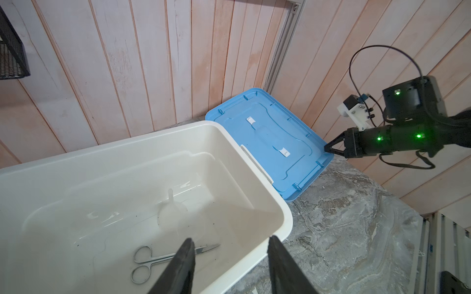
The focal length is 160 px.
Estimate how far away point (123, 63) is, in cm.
37.9
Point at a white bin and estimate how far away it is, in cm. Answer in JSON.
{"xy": [82, 201], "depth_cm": 26.9}
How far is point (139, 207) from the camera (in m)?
0.356
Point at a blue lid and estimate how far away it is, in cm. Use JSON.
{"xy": [283, 144], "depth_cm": 47.8}
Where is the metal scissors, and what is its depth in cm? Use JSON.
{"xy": [152, 260], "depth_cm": 30.5}
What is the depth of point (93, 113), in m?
0.393
